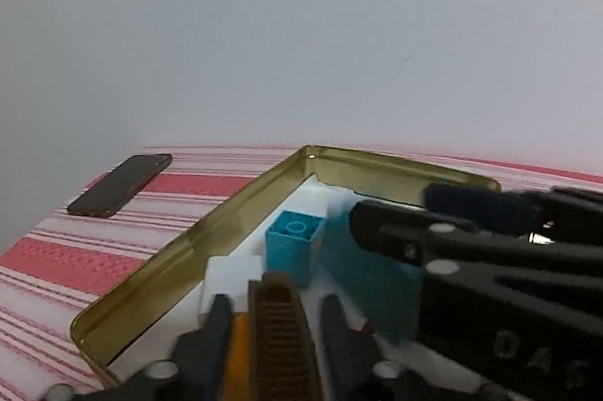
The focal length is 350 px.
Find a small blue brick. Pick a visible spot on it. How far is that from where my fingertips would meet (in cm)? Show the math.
Where the fingertips would meet: at (277, 309), depth ≈ 13.1 cm
Small blue brick: at (292, 237), depth ≈ 22.0 cm
Ahead = object depth - fingertip depth = 22.0 - 13.1 = 8.9 cm
Right of the fingertips ≈ 0.9 cm
Down from the fingertips ≈ -2.3 cm
Distance = sqrt(ahead^2 + right^2 + down^2) = sqrt(8.9^2 + 0.9^2 + (-2.3)^2) = 9.2 cm
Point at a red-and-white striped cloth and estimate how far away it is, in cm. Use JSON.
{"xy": [0, 348], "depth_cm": 19.0}
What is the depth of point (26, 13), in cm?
45.9
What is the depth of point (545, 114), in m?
0.386
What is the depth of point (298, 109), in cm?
48.1
